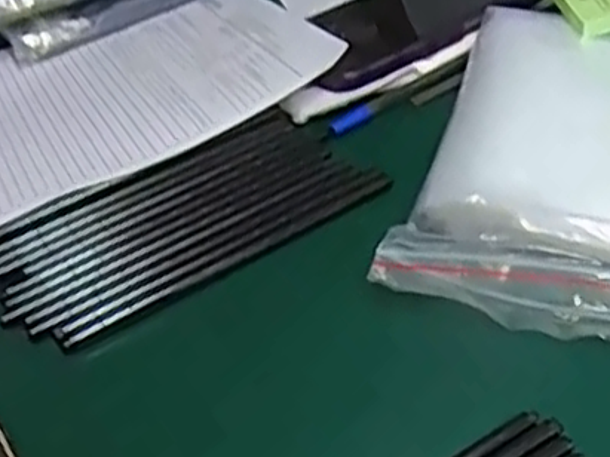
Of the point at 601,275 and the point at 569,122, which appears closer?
the point at 601,275

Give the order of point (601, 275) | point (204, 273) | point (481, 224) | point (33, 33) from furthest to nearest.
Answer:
point (33, 33), point (204, 273), point (481, 224), point (601, 275)

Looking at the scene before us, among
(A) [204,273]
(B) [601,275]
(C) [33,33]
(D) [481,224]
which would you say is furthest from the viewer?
(C) [33,33]

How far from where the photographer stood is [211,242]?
1.527 ft

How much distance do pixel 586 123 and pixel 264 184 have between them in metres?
0.165

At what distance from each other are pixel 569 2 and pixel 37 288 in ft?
1.099

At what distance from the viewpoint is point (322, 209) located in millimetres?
474

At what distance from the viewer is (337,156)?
1.679 feet

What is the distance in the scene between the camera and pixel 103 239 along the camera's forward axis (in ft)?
1.535

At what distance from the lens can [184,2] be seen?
0.692 m

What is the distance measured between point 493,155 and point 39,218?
224 millimetres

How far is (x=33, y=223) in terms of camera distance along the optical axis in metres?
0.478

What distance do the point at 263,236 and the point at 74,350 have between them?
10.3 centimetres

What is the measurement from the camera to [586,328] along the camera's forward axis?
0.382 m

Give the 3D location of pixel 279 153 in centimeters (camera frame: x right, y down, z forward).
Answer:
(-1.3, -4.0, 51.3)

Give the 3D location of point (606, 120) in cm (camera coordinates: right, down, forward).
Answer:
(14.5, -5.2, 44.9)

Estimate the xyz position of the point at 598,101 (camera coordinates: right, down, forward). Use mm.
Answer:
(145, -63, 460)

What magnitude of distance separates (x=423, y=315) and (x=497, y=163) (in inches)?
3.12

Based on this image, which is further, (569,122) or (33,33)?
(33,33)

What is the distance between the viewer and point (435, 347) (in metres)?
0.414

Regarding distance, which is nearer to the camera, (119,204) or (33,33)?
(119,204)

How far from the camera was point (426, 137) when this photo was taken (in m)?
0.504

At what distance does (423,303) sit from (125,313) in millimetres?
135
